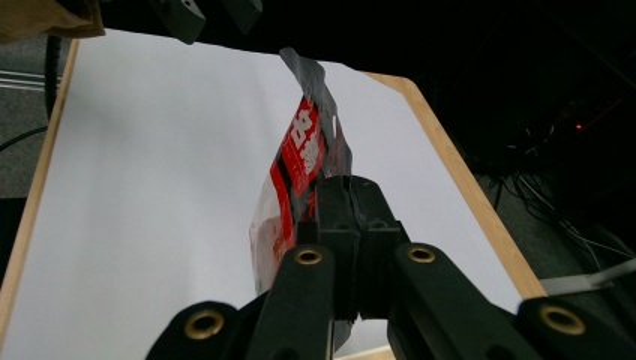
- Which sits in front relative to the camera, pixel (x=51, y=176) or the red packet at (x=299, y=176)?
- The red packet at (x=299, y=176)
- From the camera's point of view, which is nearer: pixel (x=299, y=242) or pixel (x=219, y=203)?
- Pixel (x=299, y=242)
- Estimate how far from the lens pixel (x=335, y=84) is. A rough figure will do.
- 0.55 meters
